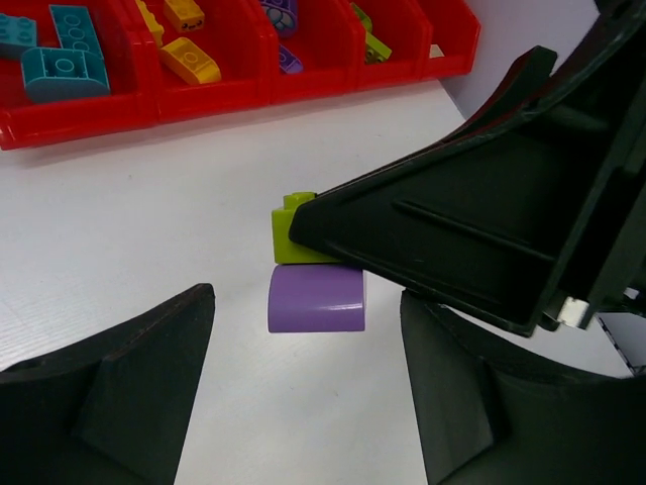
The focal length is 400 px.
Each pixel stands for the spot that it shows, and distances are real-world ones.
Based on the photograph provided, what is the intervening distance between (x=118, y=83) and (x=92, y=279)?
0.18m

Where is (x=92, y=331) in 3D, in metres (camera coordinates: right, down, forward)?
(-0.172, 0.063, 0.297)

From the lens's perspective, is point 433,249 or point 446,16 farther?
point 446,16

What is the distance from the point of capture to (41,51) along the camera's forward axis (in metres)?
0.32

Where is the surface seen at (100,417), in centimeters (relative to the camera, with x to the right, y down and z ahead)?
(-4.2, 3.2, 7.4)

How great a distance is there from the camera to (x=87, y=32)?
1.192 ft

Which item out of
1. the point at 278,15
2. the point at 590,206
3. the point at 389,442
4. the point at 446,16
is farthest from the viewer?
the point at 446,16

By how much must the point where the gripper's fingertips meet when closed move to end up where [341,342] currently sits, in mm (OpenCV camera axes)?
(27, 72, 228)

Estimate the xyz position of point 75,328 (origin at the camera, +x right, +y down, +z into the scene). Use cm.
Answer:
(-18.3, 6.0, 29.3)

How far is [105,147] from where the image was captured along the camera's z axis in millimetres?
355

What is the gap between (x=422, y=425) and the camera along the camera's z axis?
11.8 centimetres

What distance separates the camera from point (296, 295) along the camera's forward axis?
128 millimetres

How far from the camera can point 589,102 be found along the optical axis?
4.24 inches

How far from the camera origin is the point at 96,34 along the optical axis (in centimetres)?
36.9

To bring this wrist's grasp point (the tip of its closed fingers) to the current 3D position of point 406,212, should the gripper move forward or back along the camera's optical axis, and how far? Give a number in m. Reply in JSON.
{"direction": "back", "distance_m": 0.025}

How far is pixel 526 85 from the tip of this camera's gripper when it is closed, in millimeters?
118

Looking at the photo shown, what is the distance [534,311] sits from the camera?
0.375 feet

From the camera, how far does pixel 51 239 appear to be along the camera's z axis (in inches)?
12.17

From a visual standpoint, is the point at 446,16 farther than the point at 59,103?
Yes

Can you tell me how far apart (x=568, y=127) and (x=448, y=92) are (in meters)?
0.61

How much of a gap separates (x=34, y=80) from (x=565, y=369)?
39.2 cm

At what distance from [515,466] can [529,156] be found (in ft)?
0.29

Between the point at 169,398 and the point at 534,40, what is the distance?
25.14 inches

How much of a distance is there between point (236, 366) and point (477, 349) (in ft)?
0.91

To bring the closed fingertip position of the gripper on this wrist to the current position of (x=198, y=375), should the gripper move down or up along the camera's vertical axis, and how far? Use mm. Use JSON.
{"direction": "down", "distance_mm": 26}

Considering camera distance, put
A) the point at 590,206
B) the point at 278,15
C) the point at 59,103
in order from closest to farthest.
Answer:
the point at 590,206, the point at 59,103, the point at 278,15

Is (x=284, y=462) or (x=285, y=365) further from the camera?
(x=285, y=365)
